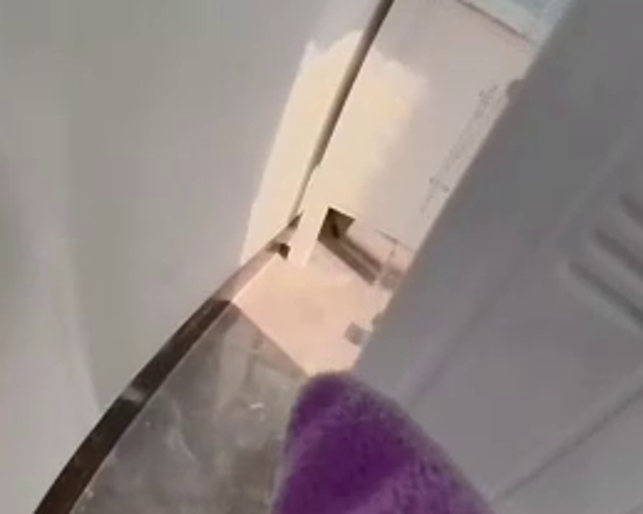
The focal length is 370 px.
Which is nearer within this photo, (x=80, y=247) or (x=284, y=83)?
(x=80, y=247)

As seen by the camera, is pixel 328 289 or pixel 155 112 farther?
pixel 328 289

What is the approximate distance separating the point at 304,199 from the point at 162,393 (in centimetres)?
59.5

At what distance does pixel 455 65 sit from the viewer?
2.567ft

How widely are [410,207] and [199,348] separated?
0.579 meters

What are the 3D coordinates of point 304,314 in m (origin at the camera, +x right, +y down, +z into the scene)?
(-0.043, 0.134, 0.909)

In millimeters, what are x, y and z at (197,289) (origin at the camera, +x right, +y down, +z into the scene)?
(-202, 46, 624)

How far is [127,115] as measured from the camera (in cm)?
32.5

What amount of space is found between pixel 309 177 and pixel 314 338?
1.319 ft

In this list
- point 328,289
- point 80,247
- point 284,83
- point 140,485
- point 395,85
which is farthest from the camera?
point 328,289

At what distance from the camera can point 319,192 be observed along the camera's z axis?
100.1 cm

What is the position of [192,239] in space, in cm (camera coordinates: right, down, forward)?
(-17.9, -2.9, 54.7)

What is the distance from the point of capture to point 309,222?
1.048 metres

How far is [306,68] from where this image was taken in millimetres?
637

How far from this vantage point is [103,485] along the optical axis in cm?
46.1

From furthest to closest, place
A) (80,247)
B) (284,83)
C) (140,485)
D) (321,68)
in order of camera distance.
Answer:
(321,68) → (284,83) → (140,485) → (80,247)

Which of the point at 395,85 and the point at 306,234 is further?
the point at 306,234

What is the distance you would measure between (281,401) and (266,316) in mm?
232

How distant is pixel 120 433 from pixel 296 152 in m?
0.606

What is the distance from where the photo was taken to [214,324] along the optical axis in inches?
30.67

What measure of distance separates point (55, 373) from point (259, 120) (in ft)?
1.382

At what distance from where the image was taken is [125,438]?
1.739 ft

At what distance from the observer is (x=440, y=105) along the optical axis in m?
0.828
